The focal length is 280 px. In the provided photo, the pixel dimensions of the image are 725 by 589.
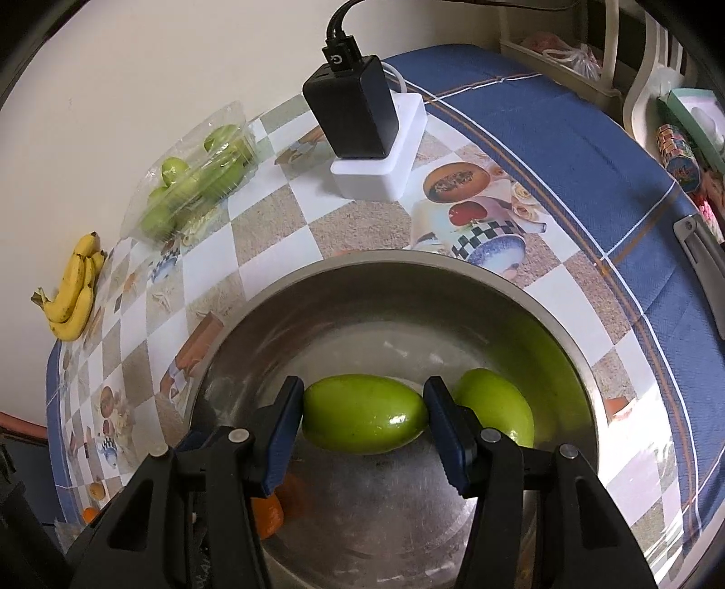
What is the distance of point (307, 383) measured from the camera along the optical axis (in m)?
0.161

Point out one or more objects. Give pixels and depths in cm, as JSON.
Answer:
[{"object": "bowl", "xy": [408, 263], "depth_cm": 13.5}, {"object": "large green fruit", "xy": [364, 418], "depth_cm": 10.2}]

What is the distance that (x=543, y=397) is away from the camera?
0.374 feet

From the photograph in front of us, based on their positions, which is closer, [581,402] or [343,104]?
[581,402]

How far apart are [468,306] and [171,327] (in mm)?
244

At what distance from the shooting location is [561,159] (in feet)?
0.527

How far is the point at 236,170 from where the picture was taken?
0.764 feet

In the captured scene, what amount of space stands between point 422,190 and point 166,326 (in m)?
0.252

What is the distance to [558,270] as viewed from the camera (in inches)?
5.47

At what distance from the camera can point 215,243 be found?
0.757 feet

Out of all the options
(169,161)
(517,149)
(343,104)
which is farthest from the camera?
(169,161)

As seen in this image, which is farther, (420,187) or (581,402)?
(420,187)

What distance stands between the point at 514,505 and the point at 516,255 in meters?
0.145

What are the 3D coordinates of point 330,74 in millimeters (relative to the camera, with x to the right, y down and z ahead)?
(-18, -136, 116)

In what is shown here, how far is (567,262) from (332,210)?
0.171 meters

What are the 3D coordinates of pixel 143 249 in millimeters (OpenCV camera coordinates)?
(-297, -85, 287)

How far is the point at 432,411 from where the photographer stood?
0.338ft

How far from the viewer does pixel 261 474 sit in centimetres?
6.5
